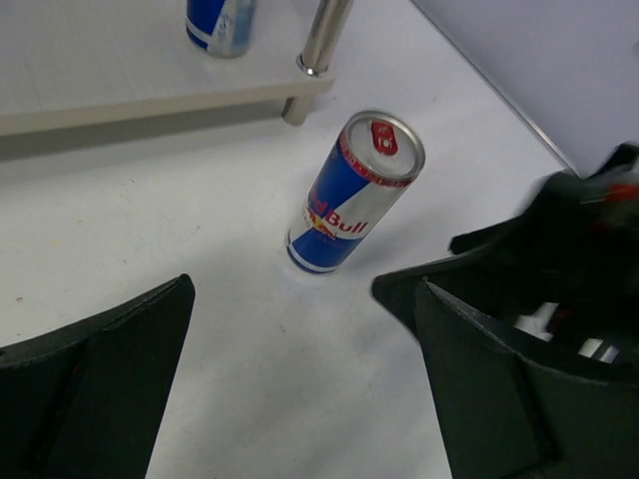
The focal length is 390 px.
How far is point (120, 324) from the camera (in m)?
0.097
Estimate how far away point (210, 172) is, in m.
0.340
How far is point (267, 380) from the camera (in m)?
0.273
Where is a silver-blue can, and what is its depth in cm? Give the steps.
Location: (218, 24)
Endpoints: (187, 28), (252, 28)
Size in pixels = 252 − 187 = 65 px
True size ≈ 5.0 cm
Distance = focal length × true size / size in pixels = 390 × 5.0 / 65 = 30.0 cm
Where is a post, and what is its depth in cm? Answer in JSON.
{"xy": [331, 15], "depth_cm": 30.2}
